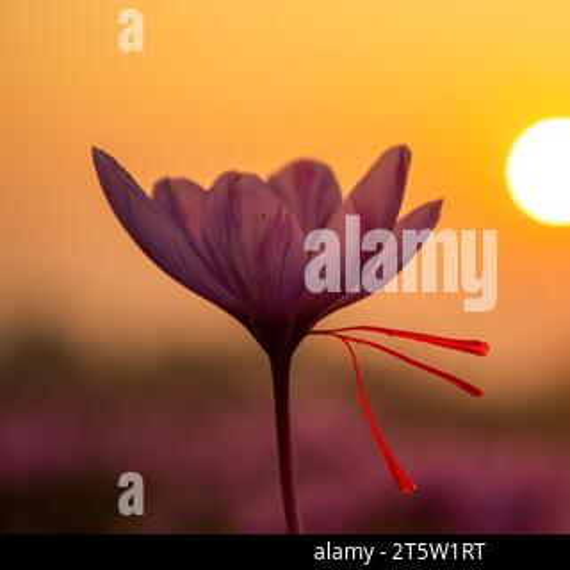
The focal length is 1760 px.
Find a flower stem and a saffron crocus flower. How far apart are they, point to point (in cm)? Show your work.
Flower stem: pixel (285, 442), depth ≈ 23.6 cm
Saffron crocus flower: pixel (271, 264), depth ≈ 25.0 cm
Difference across the image ≈ 2.4 cm
Depth difference = 25.0 - 23.6 = 1.4 cm
Straight-line distance = sqrt(difference across the image^2 + depth difference^2) = sqrt(2.4^2 + 1.4^2) = 2.8 cm
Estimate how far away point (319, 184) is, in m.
0.276
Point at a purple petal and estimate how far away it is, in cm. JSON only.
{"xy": [159, 234], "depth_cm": 24.9}
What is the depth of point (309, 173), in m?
0.277
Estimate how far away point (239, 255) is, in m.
0.252
